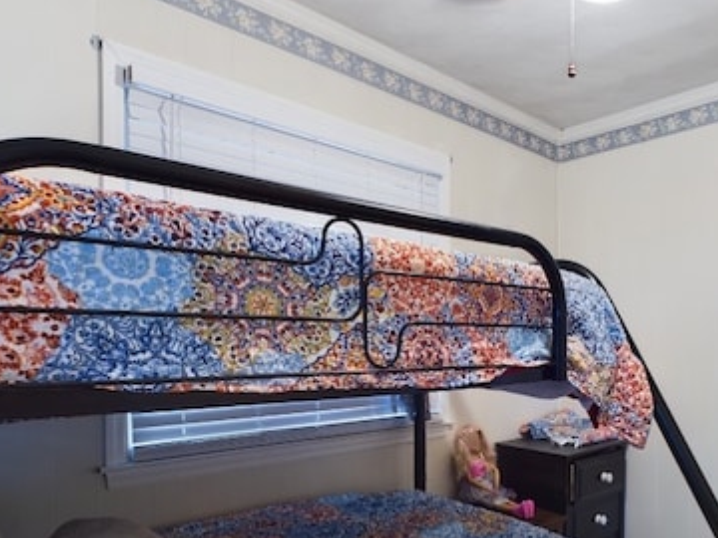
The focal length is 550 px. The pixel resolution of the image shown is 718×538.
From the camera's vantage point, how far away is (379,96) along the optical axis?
2479 millimetres

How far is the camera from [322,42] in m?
2.34

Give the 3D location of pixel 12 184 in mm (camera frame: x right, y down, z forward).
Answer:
(-409, -92, 783)

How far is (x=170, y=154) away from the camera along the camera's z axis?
191 cm

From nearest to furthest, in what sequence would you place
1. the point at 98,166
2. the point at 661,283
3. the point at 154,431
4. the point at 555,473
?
1. the point at 98,166
2. the point at 154,431
3. the point at 555,473
4. the point at 661,283

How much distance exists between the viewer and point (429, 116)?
2635 mm

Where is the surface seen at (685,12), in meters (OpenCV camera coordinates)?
(1.24, -0.96, 2.02)

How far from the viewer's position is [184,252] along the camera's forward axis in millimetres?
847

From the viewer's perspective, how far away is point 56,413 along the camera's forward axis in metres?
0.76

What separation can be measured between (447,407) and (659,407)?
3.91 ft

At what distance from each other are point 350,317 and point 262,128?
4.30 ft

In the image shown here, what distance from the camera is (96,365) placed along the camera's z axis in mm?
795

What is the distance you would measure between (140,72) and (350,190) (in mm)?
787

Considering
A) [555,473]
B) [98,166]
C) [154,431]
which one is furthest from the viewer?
[555,473]

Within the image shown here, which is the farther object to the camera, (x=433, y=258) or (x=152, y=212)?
(x=433, y=258)

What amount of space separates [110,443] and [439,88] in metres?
2.00

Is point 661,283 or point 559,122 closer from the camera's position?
point 661,283

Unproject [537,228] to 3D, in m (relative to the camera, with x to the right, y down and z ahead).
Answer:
(1.02, -0.22, 3.02)

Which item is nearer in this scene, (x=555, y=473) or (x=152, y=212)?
(x=152, y=212)

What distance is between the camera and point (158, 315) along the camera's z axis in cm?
82

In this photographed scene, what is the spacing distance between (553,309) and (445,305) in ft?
1.10

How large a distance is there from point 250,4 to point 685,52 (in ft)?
5.74

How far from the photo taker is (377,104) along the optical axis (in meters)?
2.47
